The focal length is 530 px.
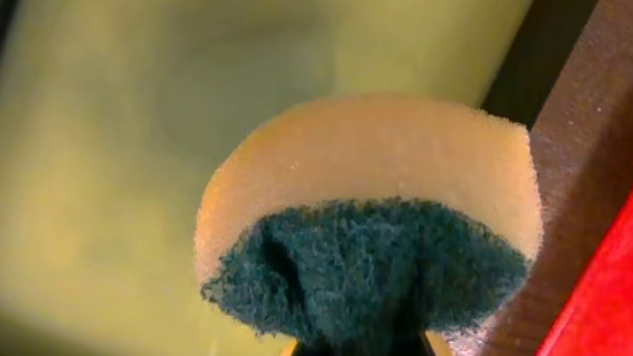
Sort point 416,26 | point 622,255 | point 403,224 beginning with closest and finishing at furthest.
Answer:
1. point 403,224
2. point 416,26
3. point 622,255

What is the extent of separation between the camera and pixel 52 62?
20.1cm

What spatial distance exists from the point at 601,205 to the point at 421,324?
0.17 m

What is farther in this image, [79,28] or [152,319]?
[152,319]

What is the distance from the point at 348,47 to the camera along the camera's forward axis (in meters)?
0.20

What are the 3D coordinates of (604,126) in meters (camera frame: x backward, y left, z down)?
(-0.201, -0.117, -0.021)

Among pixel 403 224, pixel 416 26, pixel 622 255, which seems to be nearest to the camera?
pixel 403 224

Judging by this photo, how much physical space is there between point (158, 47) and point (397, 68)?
9.0 cm

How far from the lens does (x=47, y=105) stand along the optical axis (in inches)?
8.11

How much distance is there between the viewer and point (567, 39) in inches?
6.22

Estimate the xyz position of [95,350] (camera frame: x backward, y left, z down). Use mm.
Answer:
(-234, 91, 71)

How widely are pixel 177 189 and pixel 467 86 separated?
0.396 feet

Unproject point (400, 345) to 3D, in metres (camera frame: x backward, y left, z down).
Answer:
(-0.072, -0.012, 0.023)

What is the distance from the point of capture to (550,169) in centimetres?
20.7

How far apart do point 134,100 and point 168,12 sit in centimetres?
3.6

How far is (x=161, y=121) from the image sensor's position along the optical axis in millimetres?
206

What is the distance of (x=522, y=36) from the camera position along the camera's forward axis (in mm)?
186

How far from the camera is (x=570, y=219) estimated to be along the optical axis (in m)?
0.21

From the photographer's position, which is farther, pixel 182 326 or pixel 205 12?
pixel 182 326

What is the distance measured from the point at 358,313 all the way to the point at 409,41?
14.0cm

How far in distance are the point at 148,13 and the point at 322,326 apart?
0.16 m

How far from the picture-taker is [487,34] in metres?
0.19
